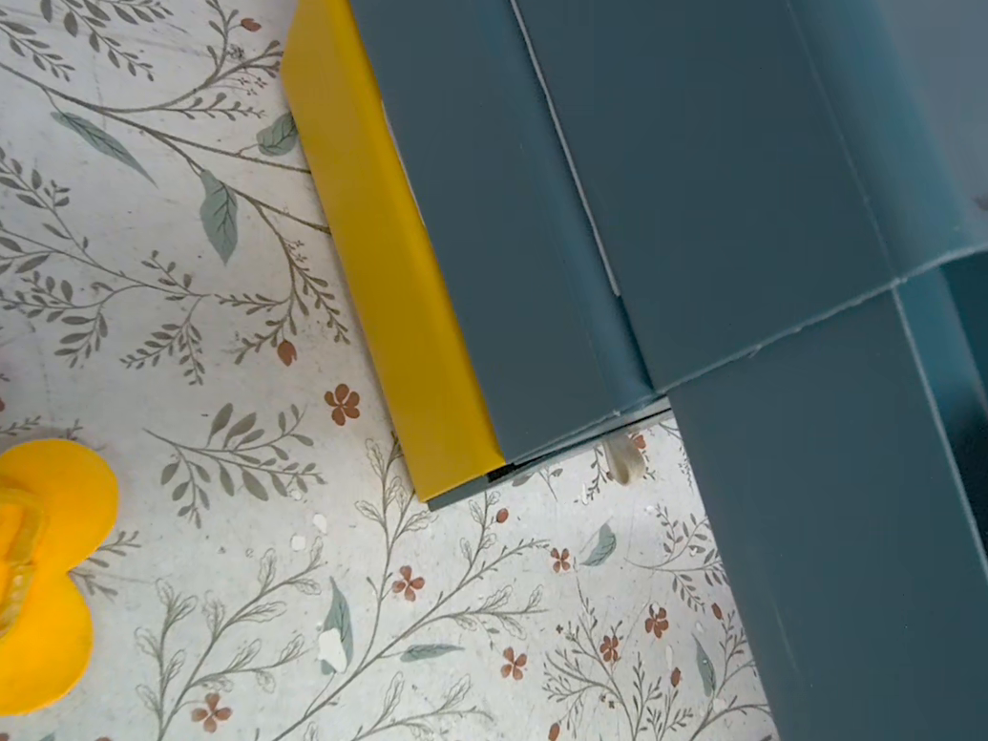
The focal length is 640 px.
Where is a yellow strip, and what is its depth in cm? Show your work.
Location: (382, 242)
Endpoints: (300, 0), (462, 483)
Size in pixels = √((462 - 300)² + (483 - 0)²) = 509 px
Real size ≈ 19.4 cm
Distance = focal length × real size / size in pixels = 640 × 19.4 / 509 = 24.4 cm
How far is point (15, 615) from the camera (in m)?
0.201
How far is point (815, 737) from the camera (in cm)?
15.0
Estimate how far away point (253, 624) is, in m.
0.242
